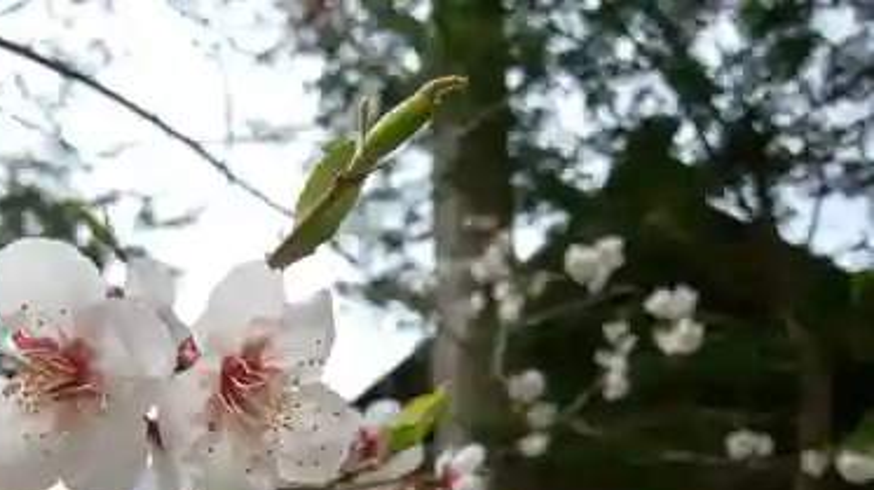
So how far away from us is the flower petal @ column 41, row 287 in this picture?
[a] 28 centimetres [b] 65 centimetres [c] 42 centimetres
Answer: a
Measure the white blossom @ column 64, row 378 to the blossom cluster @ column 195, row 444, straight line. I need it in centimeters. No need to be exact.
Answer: 2 centimetres
